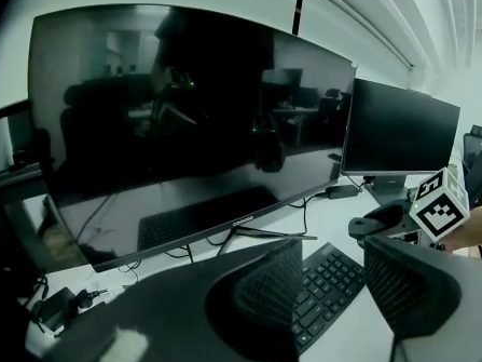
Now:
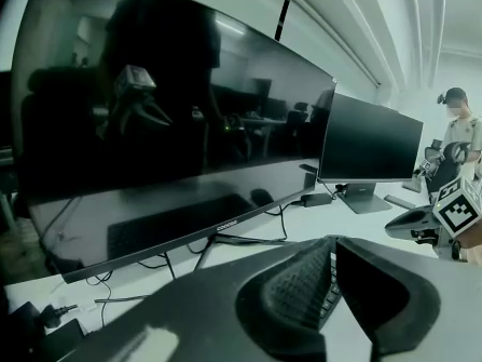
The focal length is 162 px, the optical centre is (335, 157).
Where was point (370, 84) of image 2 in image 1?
[402, 66]
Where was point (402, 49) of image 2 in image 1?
[434, 27]
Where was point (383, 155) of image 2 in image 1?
[414, 145]
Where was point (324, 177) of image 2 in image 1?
[347, 170]
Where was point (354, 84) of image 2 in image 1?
[384, 67]
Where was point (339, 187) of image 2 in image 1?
[367, 178]
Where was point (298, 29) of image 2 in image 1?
[317, 15]
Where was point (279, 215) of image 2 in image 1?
[302, 208]
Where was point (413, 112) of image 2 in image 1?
[449, 96]
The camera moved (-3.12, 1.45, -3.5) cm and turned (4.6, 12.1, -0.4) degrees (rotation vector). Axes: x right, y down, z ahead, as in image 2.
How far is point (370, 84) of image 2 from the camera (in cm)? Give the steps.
Match in image 1: (402, 66)
Lens distortion: too large to triangulate
Depth ~ 190.8 cm
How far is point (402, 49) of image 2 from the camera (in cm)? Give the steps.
Match in image 1: (434, 27)
Lens distortion: too large to triangulate
Depth ~ 169.9 cm
